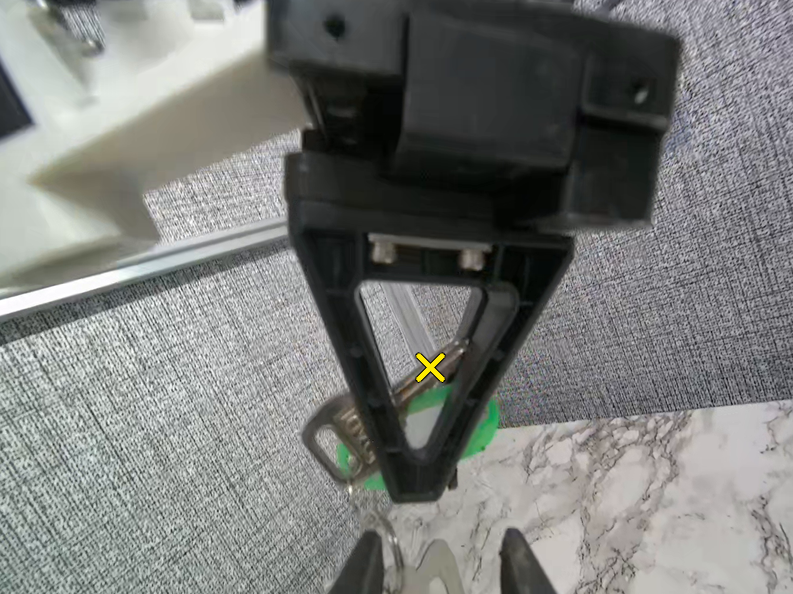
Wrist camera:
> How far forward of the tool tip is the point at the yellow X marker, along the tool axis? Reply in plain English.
I'd say 3.7 centimetres.
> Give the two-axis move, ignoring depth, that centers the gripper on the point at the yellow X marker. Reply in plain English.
0.1 centimetres left and 2.5 centimetres up, roughly.
